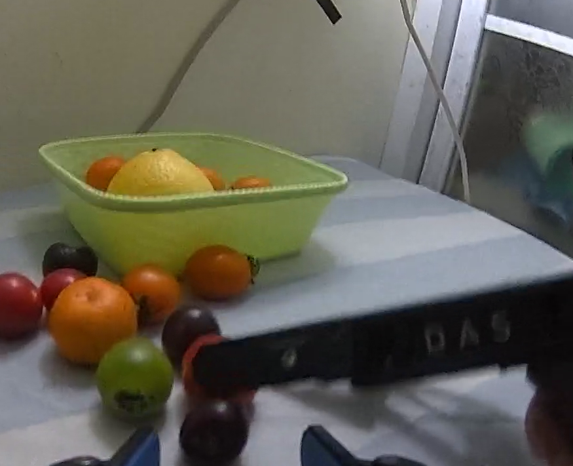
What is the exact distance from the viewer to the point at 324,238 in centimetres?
37.6

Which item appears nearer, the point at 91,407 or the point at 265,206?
the point at 91,407

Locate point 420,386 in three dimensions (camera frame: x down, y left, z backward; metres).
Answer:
(0.073, -0.067, -0.225)

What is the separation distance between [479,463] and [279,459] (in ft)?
0.291

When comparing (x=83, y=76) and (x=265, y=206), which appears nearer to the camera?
(x=265, y=206)

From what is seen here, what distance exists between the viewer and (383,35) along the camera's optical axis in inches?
25.72

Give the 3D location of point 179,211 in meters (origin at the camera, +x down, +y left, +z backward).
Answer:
(-0.011, 0.052, -0.238)

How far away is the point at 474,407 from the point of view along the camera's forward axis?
216 mm

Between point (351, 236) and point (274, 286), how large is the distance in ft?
0.392

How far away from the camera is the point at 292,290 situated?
0.288m

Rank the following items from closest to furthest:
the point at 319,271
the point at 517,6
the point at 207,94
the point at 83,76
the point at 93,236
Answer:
the point at 93,236
the point at 319,271
the point at 83,76
the point at 207,94
the point at 517,6

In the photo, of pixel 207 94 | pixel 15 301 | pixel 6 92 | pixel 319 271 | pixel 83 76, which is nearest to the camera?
pixel 15 301

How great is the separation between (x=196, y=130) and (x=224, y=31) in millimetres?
117

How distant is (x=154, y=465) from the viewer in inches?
4.83

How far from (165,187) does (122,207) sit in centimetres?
4.3

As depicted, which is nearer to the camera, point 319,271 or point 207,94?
point 319,271

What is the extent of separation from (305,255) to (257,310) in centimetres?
9.0

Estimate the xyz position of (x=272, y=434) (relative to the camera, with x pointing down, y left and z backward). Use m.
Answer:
(0.078, 0.005, -0.179)

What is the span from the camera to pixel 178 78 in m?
0.488

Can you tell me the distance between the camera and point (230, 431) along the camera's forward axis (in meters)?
0.151

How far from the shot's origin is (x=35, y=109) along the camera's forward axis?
1.315 feet

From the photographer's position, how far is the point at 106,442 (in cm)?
15.7

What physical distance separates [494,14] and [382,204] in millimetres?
393
